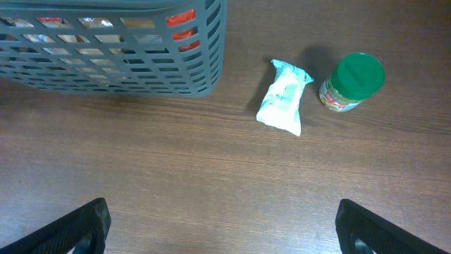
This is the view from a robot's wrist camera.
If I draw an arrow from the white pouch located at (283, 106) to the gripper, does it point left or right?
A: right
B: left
B

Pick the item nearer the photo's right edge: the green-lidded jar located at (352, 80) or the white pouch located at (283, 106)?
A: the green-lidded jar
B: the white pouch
A

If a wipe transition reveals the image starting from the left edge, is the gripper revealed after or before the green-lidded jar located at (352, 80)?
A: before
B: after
A

